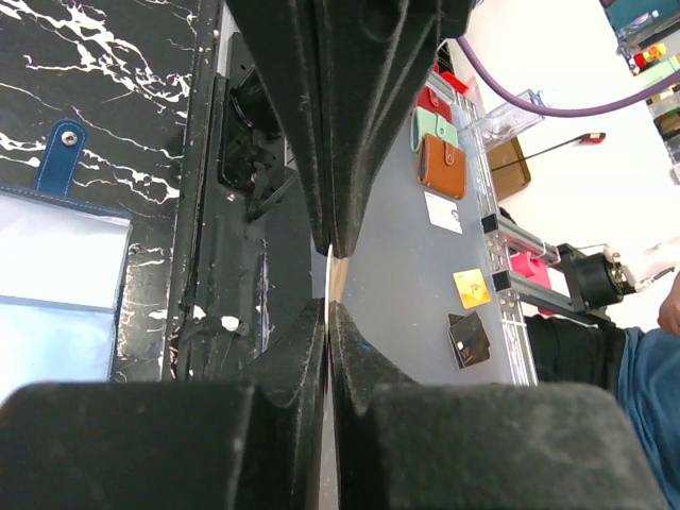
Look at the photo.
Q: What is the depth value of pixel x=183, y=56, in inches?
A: The depth is 16.0 in.
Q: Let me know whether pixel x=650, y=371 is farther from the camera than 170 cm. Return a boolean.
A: false
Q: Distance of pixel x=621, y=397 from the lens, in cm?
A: Roughly 80.5 cm.
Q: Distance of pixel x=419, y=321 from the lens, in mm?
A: 518 mm from the camera.
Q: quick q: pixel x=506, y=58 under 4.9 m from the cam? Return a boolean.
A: true
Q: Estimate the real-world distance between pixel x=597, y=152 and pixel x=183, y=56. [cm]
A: Somewhere around 229.7 cm.
